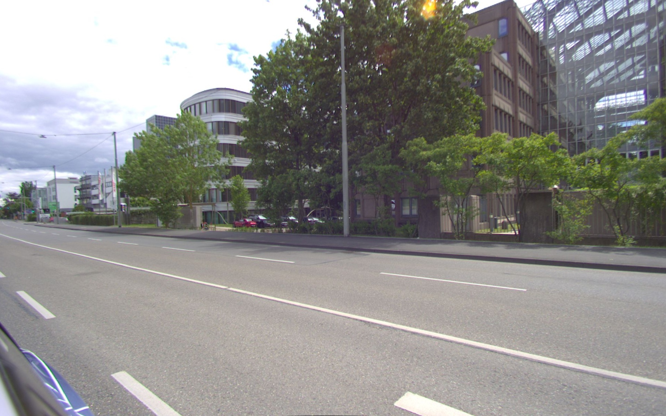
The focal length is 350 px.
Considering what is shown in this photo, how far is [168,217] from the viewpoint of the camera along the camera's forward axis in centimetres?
3349

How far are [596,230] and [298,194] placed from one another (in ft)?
49.5

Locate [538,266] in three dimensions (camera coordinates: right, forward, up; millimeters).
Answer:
(5372, 8815, -1484)

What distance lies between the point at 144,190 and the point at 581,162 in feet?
108

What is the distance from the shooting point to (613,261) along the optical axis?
26.9ft

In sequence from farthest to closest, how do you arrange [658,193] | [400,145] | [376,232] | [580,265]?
1. [400,145]
2. [376,232]
3. [658,193]
4. [580,265]

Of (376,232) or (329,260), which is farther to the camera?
(376,232)

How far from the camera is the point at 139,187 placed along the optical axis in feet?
104

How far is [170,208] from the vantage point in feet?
106

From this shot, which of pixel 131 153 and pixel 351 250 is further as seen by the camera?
pixel 131 153

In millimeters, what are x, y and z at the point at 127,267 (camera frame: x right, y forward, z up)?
(-5837, 10095, -1722)

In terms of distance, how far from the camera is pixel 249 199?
159ft

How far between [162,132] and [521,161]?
27.2m

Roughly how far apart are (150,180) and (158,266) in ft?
71.6

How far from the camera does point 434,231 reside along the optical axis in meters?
17.3

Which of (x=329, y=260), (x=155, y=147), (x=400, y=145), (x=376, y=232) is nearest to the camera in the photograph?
(x=329, y=260)

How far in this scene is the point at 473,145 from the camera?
14.0 metres

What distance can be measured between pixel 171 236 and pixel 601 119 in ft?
134

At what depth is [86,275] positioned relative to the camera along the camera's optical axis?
8.93 meters

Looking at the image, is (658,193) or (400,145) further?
(400,145)

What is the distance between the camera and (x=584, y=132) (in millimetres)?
58695

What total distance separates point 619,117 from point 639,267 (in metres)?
34.9

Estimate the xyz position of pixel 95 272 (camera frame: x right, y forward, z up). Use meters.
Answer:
(-6.35, 9.45, -1.74)
